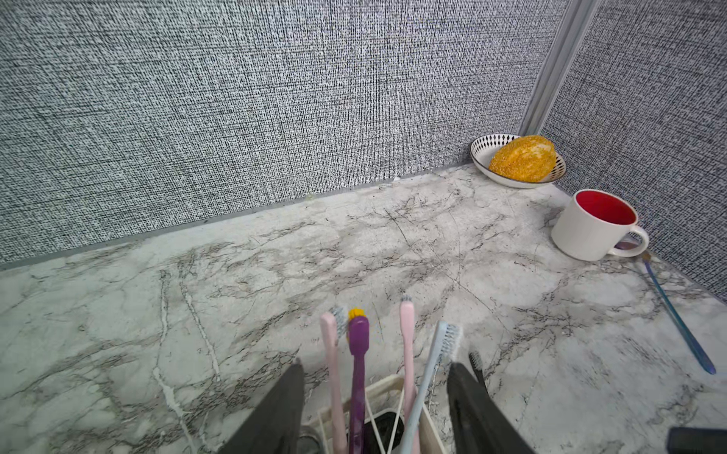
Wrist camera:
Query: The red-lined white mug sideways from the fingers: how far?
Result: Right: 33.4 centimetres
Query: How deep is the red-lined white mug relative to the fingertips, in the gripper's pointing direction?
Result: Around 26.6 centimetres
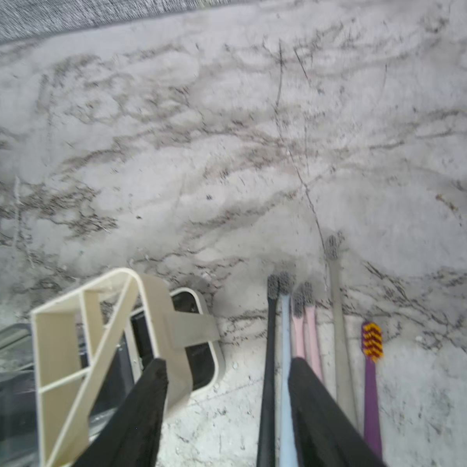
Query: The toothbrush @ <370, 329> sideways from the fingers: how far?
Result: Right: 10.8 centimetres
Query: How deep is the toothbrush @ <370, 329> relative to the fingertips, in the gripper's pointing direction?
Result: Around 8.4 centimetres
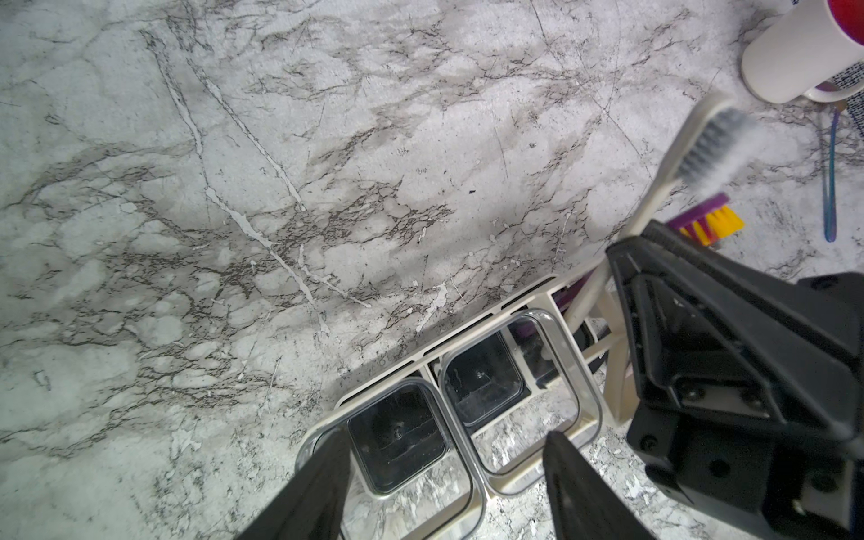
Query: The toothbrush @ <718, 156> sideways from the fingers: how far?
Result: Right: 8.2 centimetres
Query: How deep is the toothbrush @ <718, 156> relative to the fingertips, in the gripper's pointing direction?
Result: Around 3.3 centimetres
